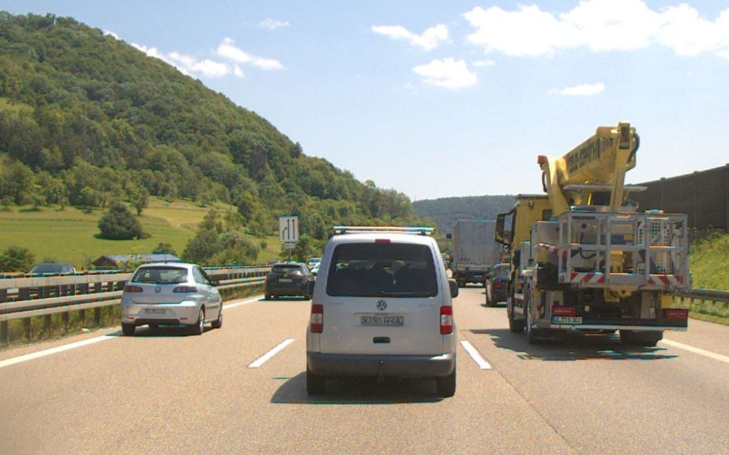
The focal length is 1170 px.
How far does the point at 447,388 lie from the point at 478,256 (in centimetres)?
5694

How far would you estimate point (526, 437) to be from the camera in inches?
399

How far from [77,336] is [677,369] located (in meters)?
12.8

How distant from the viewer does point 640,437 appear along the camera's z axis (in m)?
10.2

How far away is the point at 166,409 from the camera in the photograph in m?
12.1

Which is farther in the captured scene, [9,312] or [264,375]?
[9,312]

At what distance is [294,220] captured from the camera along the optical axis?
254ft

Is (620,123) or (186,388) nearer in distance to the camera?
(186,388)

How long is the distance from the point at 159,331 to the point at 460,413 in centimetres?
1493

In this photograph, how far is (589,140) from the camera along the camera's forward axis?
69.4 ft

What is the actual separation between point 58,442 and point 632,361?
10460 millimetres

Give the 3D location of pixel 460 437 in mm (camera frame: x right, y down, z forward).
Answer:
(849, 1767, 10280)

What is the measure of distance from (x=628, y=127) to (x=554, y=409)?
862 cm

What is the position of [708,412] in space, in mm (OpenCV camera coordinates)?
(3510, 1797, 11800)

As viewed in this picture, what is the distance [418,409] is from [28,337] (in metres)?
13.4

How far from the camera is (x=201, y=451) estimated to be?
9.52m

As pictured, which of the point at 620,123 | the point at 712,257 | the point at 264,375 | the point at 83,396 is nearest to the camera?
the point at 83,396

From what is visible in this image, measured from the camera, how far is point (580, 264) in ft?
66.7

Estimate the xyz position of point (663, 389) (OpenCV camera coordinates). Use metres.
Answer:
(3.61, 1.87, 14.06)

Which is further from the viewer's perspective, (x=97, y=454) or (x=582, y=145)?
(x=582, y=145)

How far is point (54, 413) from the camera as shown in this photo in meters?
11.8

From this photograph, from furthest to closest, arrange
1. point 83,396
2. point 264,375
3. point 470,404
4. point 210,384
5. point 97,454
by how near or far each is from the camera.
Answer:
point 264,375
point 210,384
point 83,396
point 470,404
point 97,454

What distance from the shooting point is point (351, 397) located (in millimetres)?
13088
